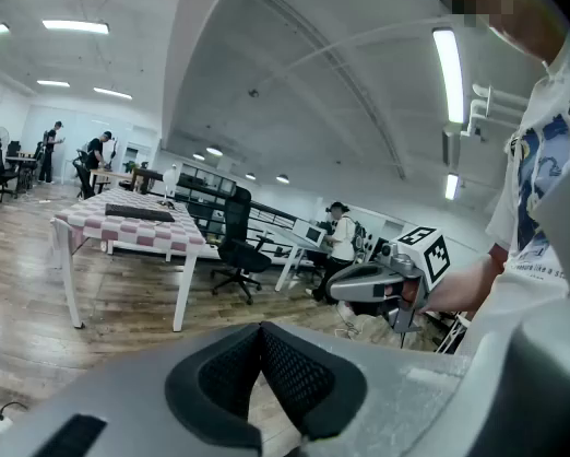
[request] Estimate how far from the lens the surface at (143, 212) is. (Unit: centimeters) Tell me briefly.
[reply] Along the camera's viewing axis, the surface at (143, 212) is 82.7 cm out.
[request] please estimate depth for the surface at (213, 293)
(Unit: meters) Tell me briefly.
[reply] The camera is separated from the surface at (213, 293) by 1.633 m.
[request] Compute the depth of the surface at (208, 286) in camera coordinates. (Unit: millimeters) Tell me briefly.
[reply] The z-distance from the camera to the surface at (208, 286) is 1712 mm.
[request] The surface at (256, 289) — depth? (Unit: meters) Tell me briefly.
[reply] Looking through the camera, the surface at (256, 289) is about 2.118 m away.
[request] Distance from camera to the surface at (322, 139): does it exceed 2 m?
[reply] yes
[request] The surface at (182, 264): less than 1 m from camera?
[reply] no
